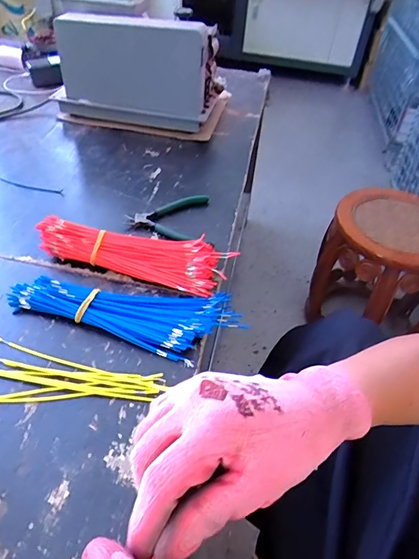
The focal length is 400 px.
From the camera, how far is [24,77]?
1.014 meters

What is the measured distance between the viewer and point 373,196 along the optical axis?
3.561 ft

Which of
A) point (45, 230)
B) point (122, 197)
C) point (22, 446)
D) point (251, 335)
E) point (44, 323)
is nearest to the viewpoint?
point (22, 446)

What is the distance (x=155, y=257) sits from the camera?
0.554m

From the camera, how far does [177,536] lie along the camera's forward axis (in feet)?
0.634

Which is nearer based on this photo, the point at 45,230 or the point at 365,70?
the point at 45,230

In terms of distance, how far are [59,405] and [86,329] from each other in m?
0.102

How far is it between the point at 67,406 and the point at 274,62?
254.9 centimetres

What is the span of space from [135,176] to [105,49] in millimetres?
262

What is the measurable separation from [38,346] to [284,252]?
1.097 metres

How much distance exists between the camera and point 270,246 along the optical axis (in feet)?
4.780

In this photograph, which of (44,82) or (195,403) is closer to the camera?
(195,403)

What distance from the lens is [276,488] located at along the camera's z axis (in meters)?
0.210

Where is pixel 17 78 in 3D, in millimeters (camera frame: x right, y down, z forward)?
(-482, -505, 1011)

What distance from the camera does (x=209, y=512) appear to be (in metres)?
0.200

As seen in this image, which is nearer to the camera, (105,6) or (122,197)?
(122,197)

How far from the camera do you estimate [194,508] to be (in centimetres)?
19.9

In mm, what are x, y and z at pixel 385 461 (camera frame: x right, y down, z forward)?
(185, 191, 423)

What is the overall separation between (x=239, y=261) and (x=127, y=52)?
763mm

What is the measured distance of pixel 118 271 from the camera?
55.4cm

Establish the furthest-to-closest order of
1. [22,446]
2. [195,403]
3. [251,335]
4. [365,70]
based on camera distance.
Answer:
[365,70]
[251,335]
[22,446]
[195,403]

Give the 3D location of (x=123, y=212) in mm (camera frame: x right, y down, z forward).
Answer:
(-142, -110, 665)

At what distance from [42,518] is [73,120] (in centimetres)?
80.7
